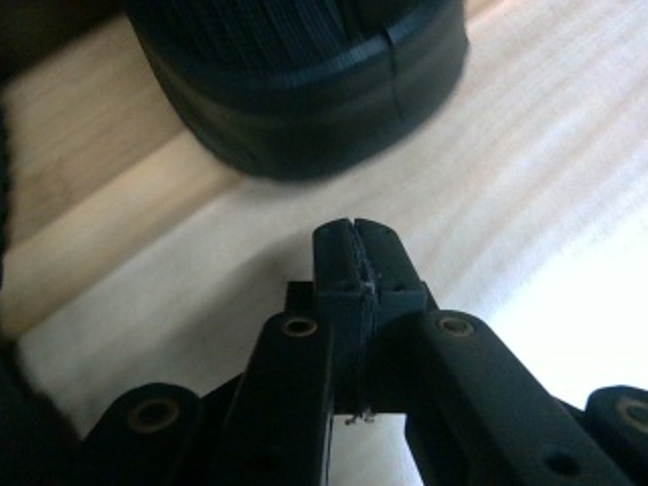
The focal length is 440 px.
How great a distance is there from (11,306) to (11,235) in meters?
0.023

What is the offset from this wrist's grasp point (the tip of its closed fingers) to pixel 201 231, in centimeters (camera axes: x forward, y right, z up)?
(2.3, -4.4, 1.1)

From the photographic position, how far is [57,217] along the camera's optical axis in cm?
13.6

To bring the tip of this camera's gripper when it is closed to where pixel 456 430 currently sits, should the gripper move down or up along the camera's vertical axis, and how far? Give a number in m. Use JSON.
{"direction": "down", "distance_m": 0.017}

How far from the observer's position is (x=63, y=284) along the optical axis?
0.435 feet

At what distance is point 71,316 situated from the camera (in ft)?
0.435

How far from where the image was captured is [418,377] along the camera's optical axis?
7.4 cm

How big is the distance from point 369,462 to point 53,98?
15.3 cm

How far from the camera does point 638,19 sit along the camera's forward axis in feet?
0.484

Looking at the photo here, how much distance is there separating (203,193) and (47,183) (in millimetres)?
52

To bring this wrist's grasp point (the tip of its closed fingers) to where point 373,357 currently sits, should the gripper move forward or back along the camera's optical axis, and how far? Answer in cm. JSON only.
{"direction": "back", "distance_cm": 3.4}

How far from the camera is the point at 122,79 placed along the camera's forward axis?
0.145 metres

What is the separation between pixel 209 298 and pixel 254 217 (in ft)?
0.093

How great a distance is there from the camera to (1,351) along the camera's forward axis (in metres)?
0.130

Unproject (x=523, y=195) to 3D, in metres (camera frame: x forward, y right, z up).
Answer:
(0.136, 0.061, 0.015)

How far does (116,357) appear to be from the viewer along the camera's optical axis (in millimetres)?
130

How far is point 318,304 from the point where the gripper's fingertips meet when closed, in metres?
0.036

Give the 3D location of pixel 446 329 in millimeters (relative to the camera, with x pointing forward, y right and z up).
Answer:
(75, 21, -14)

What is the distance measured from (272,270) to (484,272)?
0.063 meters

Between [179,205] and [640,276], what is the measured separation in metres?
0.139

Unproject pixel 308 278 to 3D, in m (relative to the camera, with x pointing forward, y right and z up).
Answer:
(0.133, -0.005, -0.011)

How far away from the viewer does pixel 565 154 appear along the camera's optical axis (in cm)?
13.8
